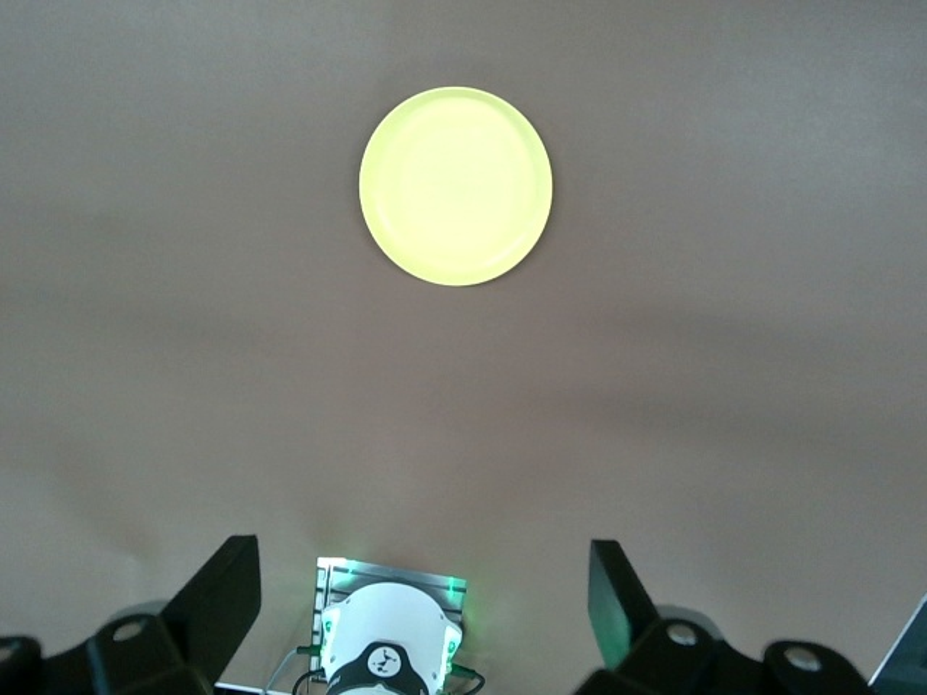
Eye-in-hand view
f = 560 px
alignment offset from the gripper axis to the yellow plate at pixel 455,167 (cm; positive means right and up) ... [+0.3, +19.1]
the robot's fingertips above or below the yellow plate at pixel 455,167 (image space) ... below
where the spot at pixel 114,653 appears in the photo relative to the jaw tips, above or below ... below
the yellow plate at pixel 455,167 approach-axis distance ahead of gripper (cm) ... 40.3
